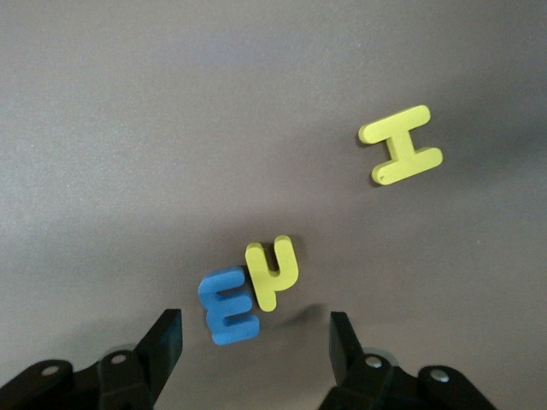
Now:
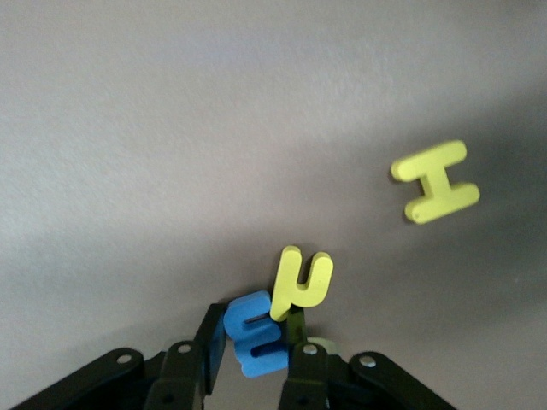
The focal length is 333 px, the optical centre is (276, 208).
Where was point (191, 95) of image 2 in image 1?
[159, 61]
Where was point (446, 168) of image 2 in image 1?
[410, 131]
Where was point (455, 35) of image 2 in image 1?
[418, 0]
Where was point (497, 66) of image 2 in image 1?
[459, 31]
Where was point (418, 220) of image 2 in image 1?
[383, 182]
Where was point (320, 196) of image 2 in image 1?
[290, 161]
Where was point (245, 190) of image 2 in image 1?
[216, 156]
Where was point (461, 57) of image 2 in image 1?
[424, 22]
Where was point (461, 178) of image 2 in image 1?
[426, 143]
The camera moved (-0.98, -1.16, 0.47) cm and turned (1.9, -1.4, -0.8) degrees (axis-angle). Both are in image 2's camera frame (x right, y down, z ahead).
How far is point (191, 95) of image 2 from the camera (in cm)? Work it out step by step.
In image 1: (159, 61)
Lens distortion: small
With the camera's turn undone = (159, 61) rotated by (-1.9, 1.4, 0.8) degrees = (172, 74)
Parallax in y = 74 - 95 = -21 px
Pixels from centre = 74 - 208 = -134 px
Depth = (focal length * move down - pixels from centre * move ahead) / parallax = (333 * (-1.16) - (-134) * 0.47) / (-21) = (-386.28 - (-62.98)) / (-21) = -323.3 / (-21) = 15.4 cm
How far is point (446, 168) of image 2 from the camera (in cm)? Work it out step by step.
In image 1: (410, 131)
Lens distortion: small
With the camera's turn undone = (410, 131) rotated by (-1.9, 1.4, 0.8) degrees = (420, 144)
Parallax in x = 420 - 446 = -26 px
Pixels from centre = 420 - 276 = 144 px
Depth = (focal length * move right - pixels from centre * move ahead) / parallax = (333 * (-0.98) - 144 * 0.47) / (-26) = (-326.34 - 67.68) / (-26) = -394.02 / (-26) = 15.2 cm
